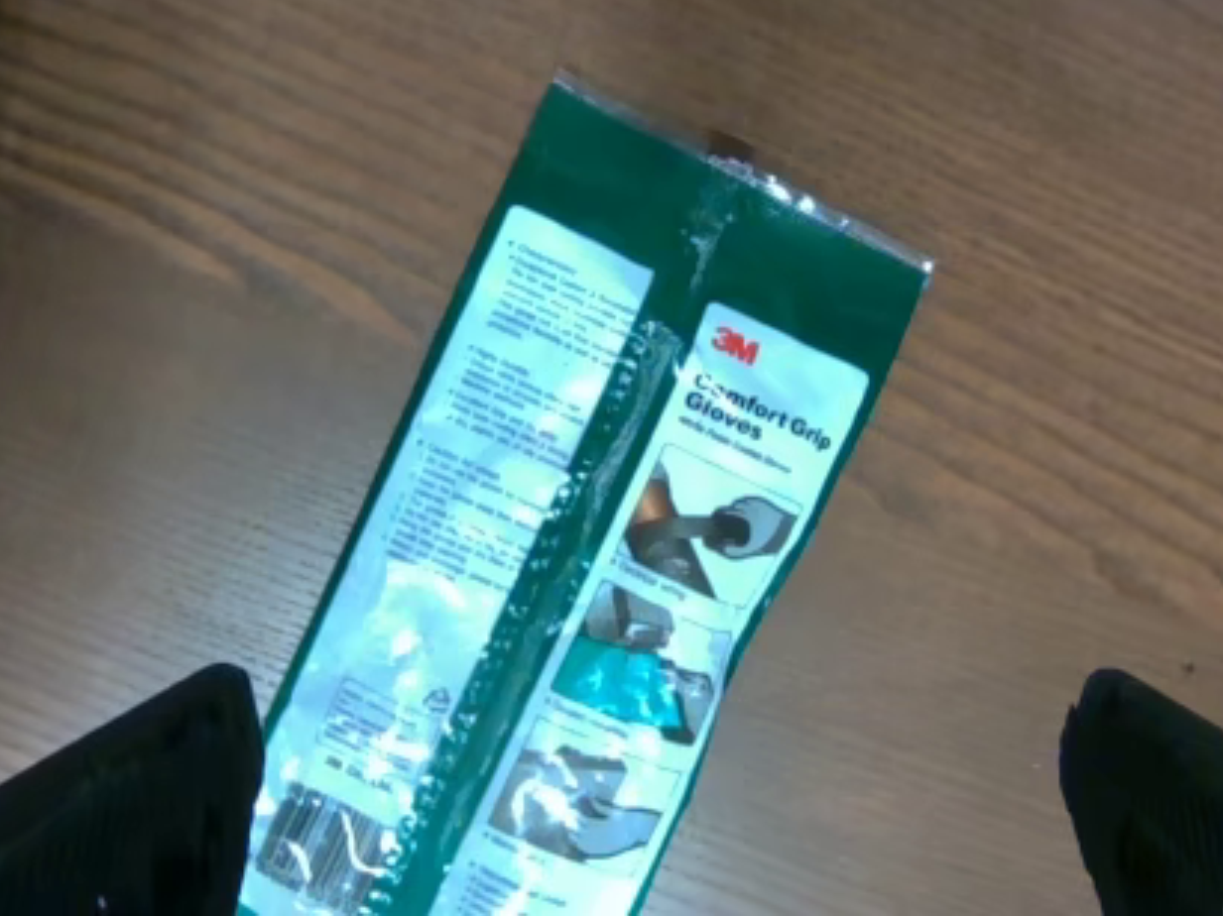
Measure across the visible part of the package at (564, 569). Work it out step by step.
Physical span ≈ 12.7 cm
Opposite edges: (376, 483), (739, 650)
Apparent span = √((739 − 376)² + (650 − 483)²) = 400 px
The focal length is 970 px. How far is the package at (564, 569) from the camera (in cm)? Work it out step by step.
Distance = focal length × physical span / apparent span = 970 × 12.7 / 400 = 30.8 cm
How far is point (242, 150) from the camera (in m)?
0.31
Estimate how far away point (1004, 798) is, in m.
0.34
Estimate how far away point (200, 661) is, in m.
0.31
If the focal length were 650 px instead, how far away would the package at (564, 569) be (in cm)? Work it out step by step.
Distance = focal length × physical span / apparent span = 650 × 12.7 / 400 = 20.6 cm
